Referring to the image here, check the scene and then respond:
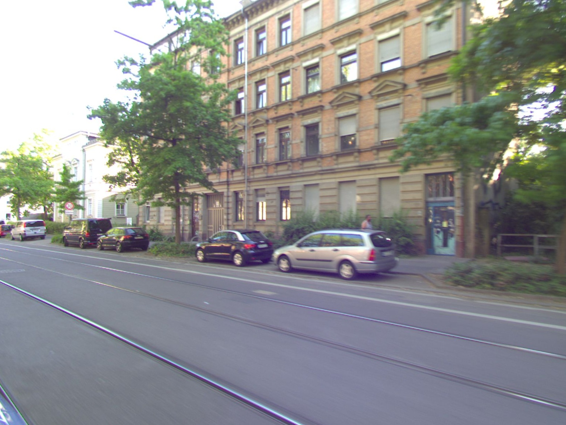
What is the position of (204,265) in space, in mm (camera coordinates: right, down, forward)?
(-3353, 2195, 15605)

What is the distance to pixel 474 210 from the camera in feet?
48.9

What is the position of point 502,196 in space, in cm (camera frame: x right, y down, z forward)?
(1138, -80, 1912)

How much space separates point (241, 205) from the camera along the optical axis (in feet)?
80.5

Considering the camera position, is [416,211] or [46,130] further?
[46,130]

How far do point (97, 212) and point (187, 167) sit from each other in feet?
90.4

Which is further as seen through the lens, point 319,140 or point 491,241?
point 319,140

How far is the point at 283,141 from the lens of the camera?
22106mm

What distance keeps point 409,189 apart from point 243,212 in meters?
11.0

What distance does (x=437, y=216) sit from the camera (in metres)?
16.2

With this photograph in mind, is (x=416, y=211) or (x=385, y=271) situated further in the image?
(x=416, y=211)

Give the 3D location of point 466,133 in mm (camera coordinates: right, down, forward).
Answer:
(4304, -1800, 8646)

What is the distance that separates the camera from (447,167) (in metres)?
15.6

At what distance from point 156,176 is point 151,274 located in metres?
6.75

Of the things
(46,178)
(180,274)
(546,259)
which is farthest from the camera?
(46,178)

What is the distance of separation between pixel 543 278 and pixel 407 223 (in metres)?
7.36

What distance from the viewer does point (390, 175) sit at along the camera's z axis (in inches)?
682

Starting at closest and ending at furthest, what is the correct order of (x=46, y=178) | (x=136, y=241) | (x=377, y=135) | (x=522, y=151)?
1. (x=522, y=151)
2. (x=377, y=135)
3. (x=136, y=241)
4. (x=46, y=178)

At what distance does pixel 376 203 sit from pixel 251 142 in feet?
31.7

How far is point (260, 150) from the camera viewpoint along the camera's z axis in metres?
23.9

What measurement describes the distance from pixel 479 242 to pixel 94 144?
38.3 meters

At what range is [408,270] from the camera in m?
12.3

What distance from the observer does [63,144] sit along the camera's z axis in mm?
45358
